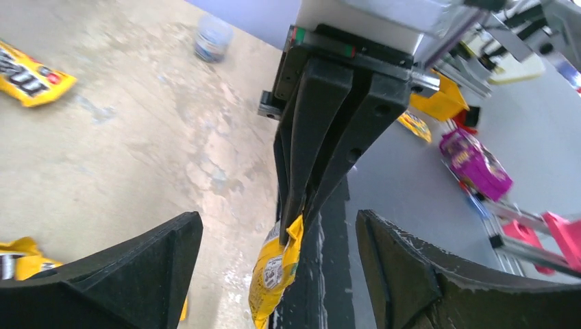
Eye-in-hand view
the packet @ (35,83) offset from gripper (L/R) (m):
0.28 to the left
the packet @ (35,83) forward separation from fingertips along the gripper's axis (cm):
20
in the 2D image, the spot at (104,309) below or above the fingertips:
below
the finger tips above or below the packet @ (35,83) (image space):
below
